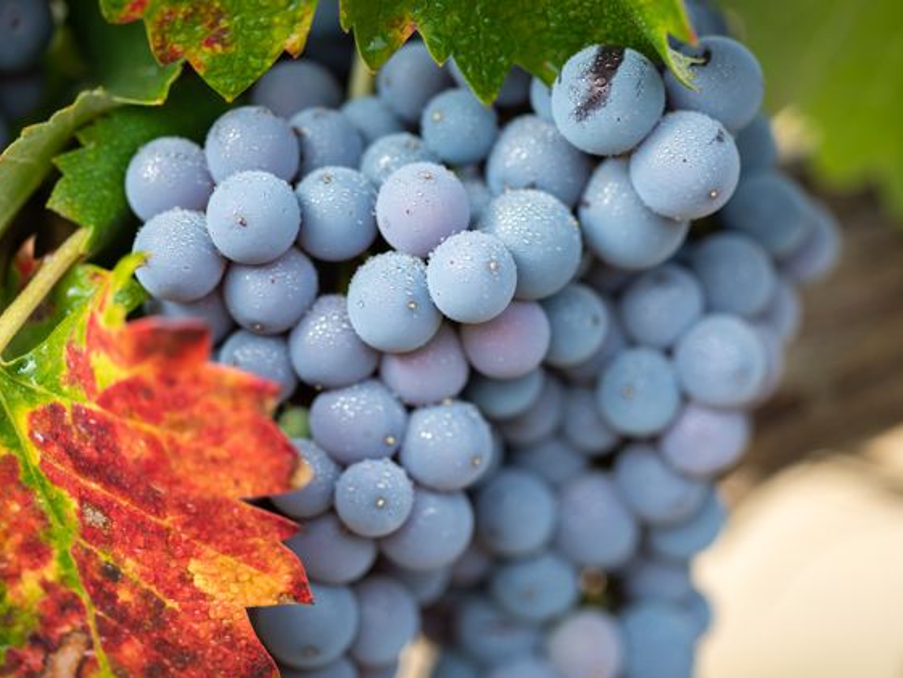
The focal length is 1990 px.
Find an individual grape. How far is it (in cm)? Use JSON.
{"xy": [686, 166], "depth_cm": 26.4}
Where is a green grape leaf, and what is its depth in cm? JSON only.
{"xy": [115, 153], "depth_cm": 28.2}
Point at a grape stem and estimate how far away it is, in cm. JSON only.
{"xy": [31, 297], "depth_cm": 27.2}
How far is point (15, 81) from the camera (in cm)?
30.0
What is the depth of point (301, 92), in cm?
29.4
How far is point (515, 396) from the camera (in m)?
0.291
